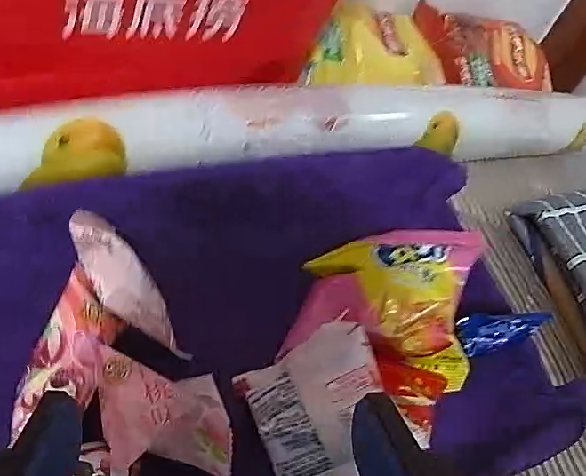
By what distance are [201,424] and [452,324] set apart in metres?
0.14

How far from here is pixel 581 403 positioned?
28.4 cm

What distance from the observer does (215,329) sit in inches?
10.51

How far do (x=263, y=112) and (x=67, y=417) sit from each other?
221 mm

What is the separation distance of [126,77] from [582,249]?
35.1 centimetres

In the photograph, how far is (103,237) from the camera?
225 millimetres

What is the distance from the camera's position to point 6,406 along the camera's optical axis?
0.20 metres

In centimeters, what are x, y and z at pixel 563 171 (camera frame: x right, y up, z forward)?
(29.5, 7.3, 54.0)

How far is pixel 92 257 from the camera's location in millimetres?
224

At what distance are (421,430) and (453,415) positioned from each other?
5.1cm

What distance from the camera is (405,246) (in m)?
0.27

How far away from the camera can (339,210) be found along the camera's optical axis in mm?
334

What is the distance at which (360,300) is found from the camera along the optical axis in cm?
26.0

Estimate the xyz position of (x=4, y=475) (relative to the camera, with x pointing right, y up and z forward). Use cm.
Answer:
(-4.7, -3.9, 7.5)

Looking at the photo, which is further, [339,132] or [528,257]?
[528,257]

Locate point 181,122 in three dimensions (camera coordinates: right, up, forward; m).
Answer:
(-0.055, 0.058, 0.265)

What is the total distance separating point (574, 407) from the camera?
0.926 ft

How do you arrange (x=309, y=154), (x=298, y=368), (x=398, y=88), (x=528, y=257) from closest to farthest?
(x=298, y=368) < (x=309, y=154) < (x=398, y=88) < (x=528, y=257)

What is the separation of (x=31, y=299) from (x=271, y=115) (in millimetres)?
158

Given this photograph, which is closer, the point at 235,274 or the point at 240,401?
the point at 240,401

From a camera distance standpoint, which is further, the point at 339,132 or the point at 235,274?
the point at 339,132

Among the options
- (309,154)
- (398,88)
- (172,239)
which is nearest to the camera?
(172,239)

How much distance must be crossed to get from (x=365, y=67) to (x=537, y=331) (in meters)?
0.23
